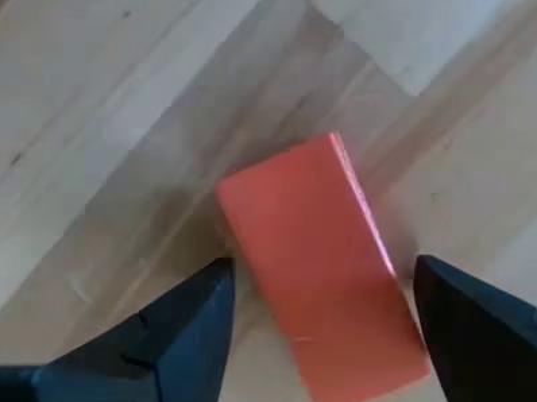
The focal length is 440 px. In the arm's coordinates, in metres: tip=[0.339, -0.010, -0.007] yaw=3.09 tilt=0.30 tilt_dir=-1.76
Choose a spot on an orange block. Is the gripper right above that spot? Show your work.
Orange block: pixel (293, 203)
Going straight down, the gripper lands at: (330, 274)
Offset right in the picture ≈ -0.010 m
Offset up in the picture ≈ 0.019 m
Picture right, in the arm's axes = (cos(yaw), sin(yaw)) = (cos(3.09), sin(3.09)) = (-0.999, 0.052)
Picture up, in the arm's axes = (-sin(yaw), cos(yaw)) = (-0.052, -0.999)
Move = offset right × picture right + offset up × picture up = -0.010 × (-0.999, 0.052) + 0.019 × (-0.052, -0.999) = (0.009, -0.020) m
New position = tip + move = (0.339, -0.010) + (0.009, -0.020) = (0.348, -0.030) m
Length of the move = √(0.009² + (-0.020)²) = 0.022 m
Lined up (within 0.02 m)? 0.022 ≥ 0.02, so no
